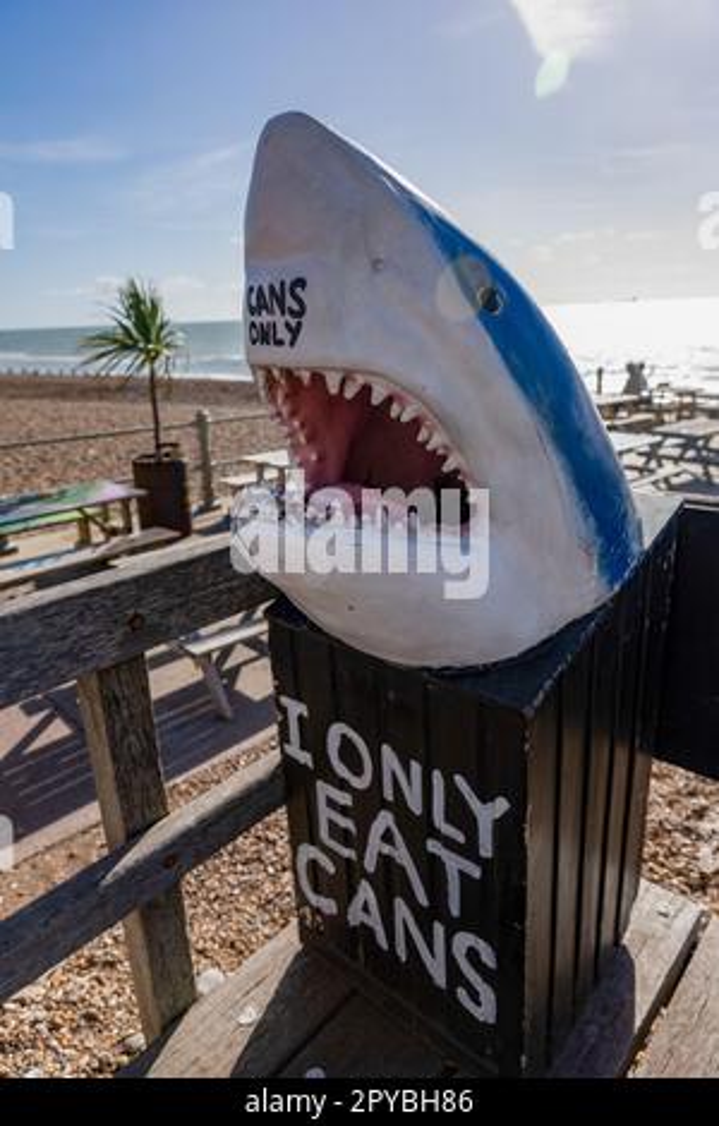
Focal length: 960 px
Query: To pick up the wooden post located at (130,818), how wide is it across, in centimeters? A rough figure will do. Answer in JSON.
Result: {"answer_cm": 10}
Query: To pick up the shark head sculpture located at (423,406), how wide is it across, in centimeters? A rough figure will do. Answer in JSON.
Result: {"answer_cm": 47}
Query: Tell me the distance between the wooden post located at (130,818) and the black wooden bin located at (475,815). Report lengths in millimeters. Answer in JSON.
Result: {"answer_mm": 571}
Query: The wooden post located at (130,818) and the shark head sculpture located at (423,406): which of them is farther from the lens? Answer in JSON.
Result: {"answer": "wooden post"}
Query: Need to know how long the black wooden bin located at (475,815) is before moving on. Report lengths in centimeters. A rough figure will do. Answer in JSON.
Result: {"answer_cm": 90}
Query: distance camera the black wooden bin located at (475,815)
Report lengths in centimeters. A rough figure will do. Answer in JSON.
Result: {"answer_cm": 141}
